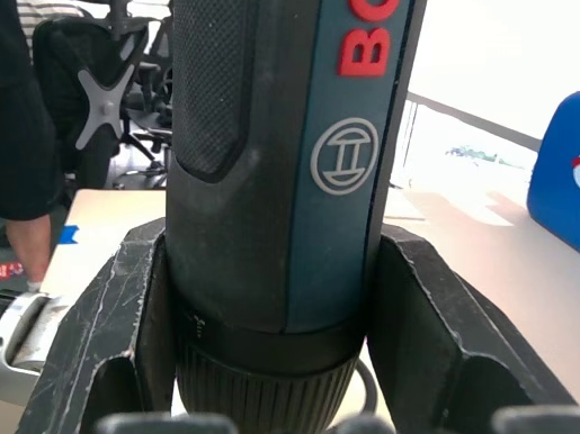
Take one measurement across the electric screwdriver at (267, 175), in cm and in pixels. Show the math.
True size ≈ 3.3 cm
Edge pixels: (170, 171), (387, 180)
Apparent size = sqrt((387 - 170)^2 + (180 - 171)^2) = 217 px
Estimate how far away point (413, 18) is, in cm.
6.0
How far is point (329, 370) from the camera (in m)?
0.075
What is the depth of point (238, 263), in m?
0.065
